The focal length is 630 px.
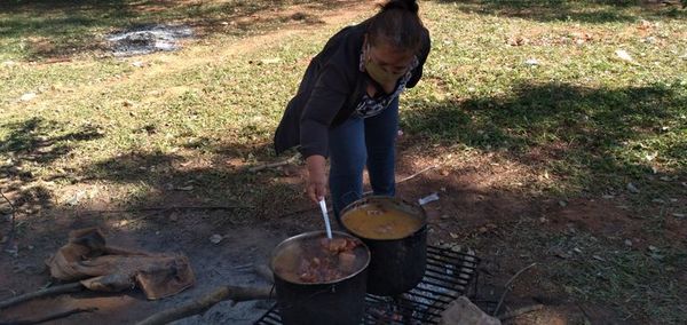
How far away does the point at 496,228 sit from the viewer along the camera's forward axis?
3.76 meters

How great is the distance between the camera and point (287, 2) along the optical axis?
11711mm

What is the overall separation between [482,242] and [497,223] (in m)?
0.24

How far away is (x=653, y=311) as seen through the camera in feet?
9.71

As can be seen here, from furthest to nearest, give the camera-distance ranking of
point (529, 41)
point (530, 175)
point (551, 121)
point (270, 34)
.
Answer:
point (270, 34) > point (529, 41) > point (551, 121) > point (530, 175)

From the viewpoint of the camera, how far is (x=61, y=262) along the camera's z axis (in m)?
3.40

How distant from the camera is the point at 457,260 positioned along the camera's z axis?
10.2 ft

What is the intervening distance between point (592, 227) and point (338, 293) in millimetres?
2108

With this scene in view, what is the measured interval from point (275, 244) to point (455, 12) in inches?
270

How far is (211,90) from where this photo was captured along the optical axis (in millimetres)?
6609

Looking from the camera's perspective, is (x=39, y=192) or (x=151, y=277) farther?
(x=39, y=192)

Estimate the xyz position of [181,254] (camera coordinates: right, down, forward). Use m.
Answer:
(-0.91, 0.52, 3.54)

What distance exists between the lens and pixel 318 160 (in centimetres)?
236

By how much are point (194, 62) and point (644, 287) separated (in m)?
6.12

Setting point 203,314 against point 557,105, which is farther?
point 557,105

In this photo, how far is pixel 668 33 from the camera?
764 cm

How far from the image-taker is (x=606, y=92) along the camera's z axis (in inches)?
224

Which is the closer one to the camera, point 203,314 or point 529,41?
point 203,314

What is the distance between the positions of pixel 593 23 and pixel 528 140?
13.7ft

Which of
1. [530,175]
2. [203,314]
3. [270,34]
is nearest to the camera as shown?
[203,314]

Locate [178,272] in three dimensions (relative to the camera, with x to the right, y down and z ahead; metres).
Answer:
(-0.87, 0.58, 3.33)

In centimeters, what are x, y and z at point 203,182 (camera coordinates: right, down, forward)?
(-102, 15, 459)

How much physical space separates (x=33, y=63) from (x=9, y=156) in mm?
3584
